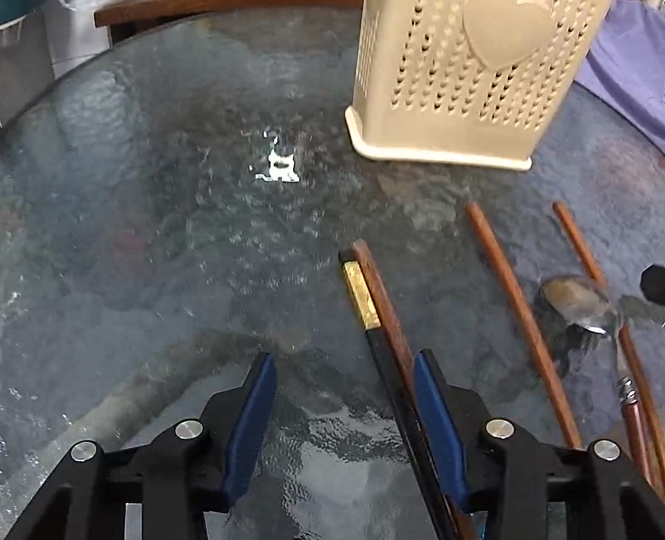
depth reading for the cream perforated utensil holder at <475, 55>: 0.165 m
nearer of the surface at <459, 147> and the metal spoon at <583, 303>: The metal spoon at <583, 303>
the surface at <530, 400> or the surface at <54, 123> in front: The surface at <530, 400>
